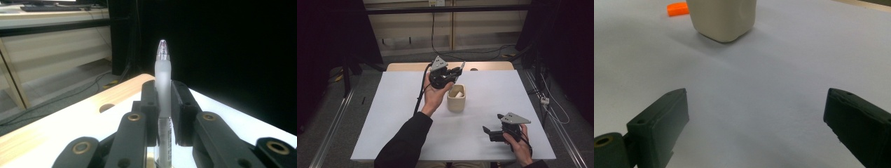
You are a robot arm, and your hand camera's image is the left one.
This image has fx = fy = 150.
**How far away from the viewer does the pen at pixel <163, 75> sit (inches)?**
3.6 inches

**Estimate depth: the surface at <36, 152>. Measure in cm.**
28.6 centimeters

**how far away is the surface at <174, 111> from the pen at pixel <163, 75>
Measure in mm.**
23 millimeters

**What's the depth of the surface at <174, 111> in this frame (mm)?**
85 millimeters

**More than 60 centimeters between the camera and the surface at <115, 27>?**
yes

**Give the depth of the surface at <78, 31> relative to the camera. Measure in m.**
1.412 meters

